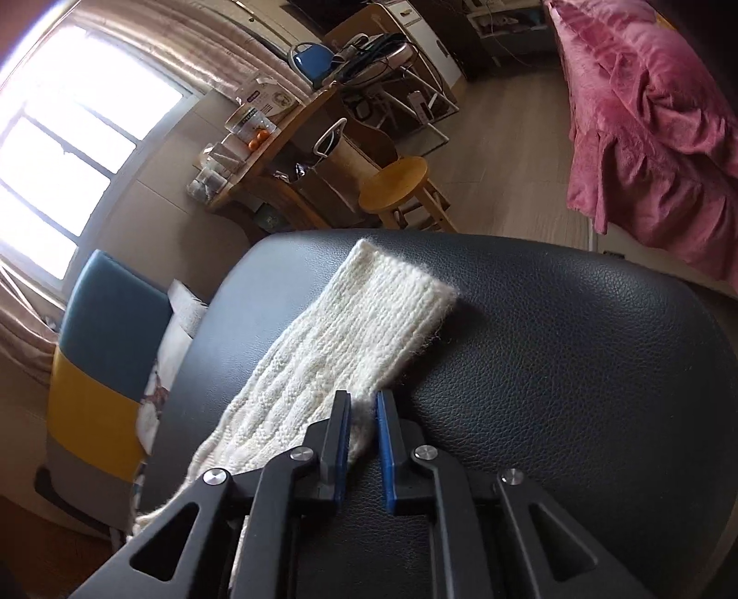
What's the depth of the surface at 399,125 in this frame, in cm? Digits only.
117.9
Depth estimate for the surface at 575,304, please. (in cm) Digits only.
9.3
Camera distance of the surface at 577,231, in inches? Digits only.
23.1
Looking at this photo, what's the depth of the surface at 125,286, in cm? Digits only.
67.4
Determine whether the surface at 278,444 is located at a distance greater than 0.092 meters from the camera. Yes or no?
Yes
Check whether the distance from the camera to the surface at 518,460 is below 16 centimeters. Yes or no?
Yes
